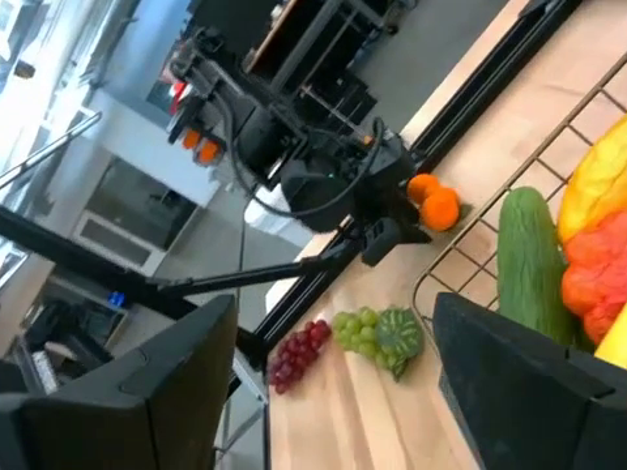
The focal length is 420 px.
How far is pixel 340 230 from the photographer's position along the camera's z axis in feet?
2.446

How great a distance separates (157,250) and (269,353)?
16.281 ft

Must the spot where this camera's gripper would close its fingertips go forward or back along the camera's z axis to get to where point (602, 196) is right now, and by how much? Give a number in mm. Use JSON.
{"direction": "forward", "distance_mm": 153}

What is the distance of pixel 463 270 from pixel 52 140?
520.6 cm

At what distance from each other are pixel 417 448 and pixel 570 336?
0.717 feet

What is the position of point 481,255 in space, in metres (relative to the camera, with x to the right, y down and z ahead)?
(0.185, 0.022, 0.476)

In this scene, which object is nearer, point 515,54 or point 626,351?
point 626,351

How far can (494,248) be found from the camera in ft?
1.526

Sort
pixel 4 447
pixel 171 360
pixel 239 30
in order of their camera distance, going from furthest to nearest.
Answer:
1. pixel 239 30
2. pixel 171 360
3. pixel 4 447

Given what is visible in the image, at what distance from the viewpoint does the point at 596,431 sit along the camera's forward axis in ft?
0.189

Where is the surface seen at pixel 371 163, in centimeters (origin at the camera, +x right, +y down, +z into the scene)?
(6.4, -7.9, 47.4)

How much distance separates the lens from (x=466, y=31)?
2809mm

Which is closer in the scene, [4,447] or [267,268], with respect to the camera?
[4,447]

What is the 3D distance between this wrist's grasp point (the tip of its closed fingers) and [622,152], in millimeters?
244

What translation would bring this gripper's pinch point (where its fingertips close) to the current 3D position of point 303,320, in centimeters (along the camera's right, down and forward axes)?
(-2.3, 13.0, 62.6)

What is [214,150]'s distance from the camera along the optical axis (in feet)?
8.570

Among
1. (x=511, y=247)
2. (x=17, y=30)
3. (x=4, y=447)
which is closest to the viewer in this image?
(x=4, y=447)

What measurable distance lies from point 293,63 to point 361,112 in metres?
0.967

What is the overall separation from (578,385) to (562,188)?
0.429 m

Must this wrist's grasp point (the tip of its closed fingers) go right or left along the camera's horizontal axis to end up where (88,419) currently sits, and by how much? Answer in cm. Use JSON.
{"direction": "left", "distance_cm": 2.9}

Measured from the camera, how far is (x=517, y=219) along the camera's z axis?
0.961 feet

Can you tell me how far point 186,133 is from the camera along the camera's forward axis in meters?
2.587

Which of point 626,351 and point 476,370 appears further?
point 626,351

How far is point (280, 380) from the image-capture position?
0.637 meters

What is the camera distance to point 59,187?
4834 millimetres

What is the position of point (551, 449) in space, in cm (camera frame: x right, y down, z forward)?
(3.7, 3.3, 6.6)

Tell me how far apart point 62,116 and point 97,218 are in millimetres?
1254
